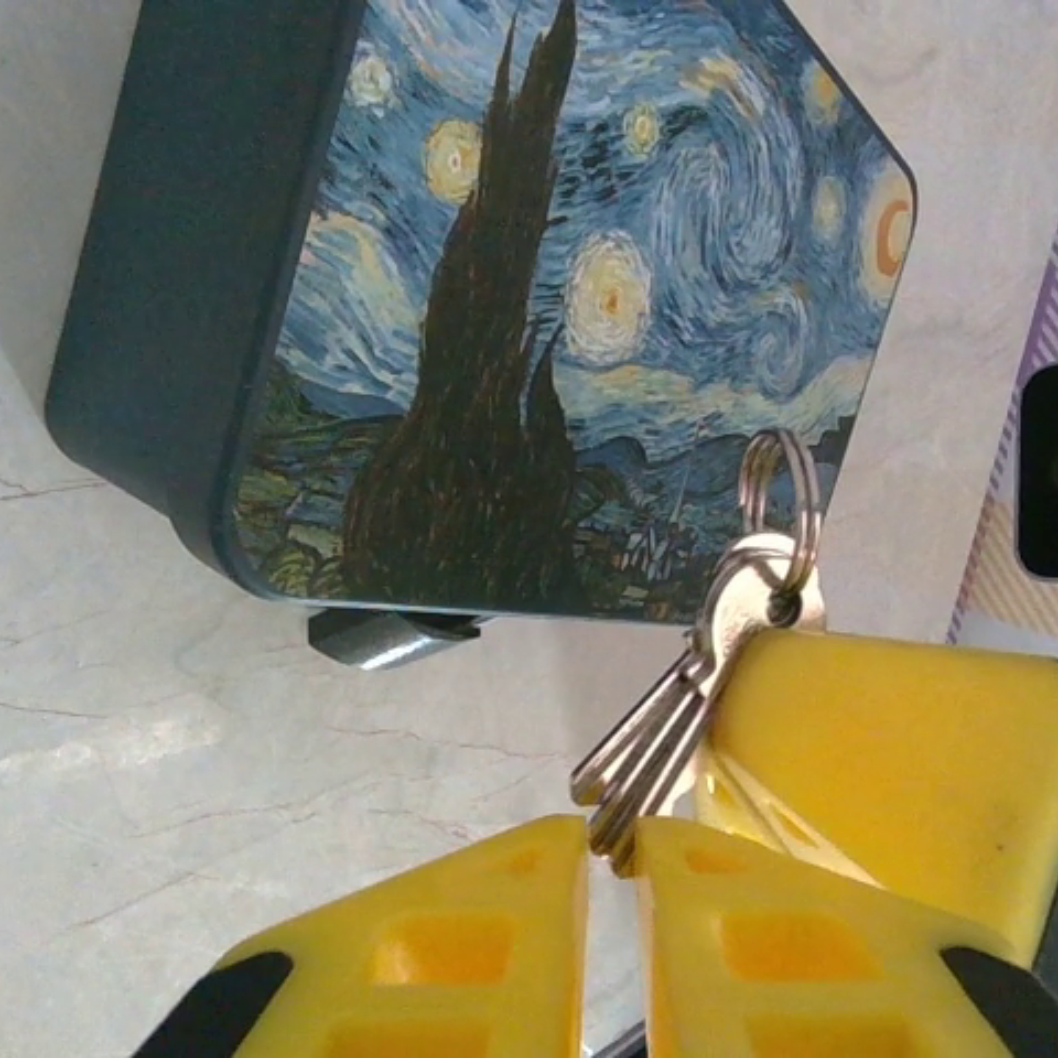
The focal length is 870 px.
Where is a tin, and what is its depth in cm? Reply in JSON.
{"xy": [576, 287], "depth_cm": 14.7}
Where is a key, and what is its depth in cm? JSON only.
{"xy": [675, 717], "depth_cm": 10.7}
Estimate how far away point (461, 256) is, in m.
0.128
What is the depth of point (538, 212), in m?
0.136
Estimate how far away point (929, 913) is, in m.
0.068
